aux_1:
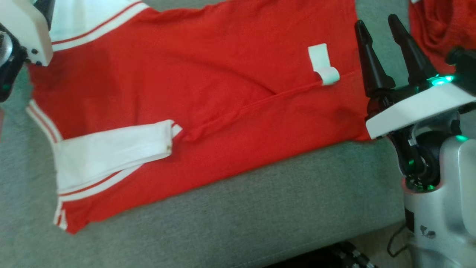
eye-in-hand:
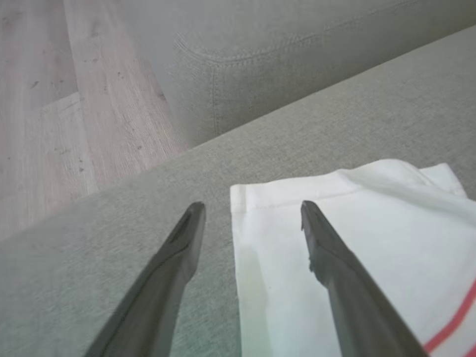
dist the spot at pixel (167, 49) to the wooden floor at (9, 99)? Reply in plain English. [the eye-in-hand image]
The spot at pixel (167, 49) and the wooden floor at (9, 99) sit about 86.2 centimeters from each other.

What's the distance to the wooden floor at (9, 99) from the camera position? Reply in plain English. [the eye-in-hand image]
The depth of the wooden floor at (9, 99) is 85.0 centimeters.

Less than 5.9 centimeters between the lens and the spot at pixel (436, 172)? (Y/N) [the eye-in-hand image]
N

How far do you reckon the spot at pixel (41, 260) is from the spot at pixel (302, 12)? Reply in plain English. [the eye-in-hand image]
In the real scene, the spot at pixel (41, 260) and the spot at pixel (302, 12) are separated by 34.9 centimeters, point to point.

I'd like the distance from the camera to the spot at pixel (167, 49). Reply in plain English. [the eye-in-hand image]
Relative to the camera, the spot at pixel (167, 49) sits at a depth of 34.1 centimeters.

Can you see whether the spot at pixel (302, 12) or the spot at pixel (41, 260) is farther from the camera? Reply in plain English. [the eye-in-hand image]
Between the spot at pixel (302, 12) and the spot at pixel (41, 260), the object deeper in the scene is the spot at pixel (302, 12).

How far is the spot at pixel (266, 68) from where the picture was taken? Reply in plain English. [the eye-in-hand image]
Along the camera's viewing axis, the spot at pixel (266, 68) is 28.6 centimeters out.

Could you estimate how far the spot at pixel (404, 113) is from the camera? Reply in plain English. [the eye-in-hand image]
The spot at pixel (404, 113) appears at a camera distance of 16.4 centimeters.

